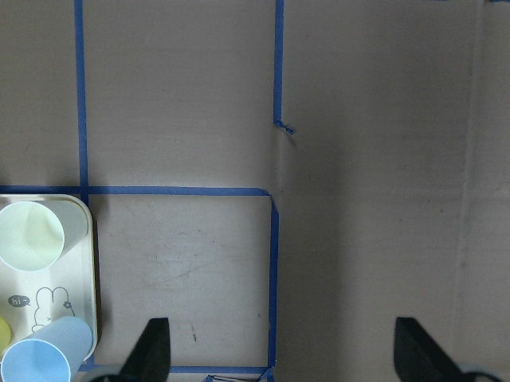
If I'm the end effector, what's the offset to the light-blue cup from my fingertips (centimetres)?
Left: 27.0 cm; down: 17.7 cm; forward: 28.0 cm.
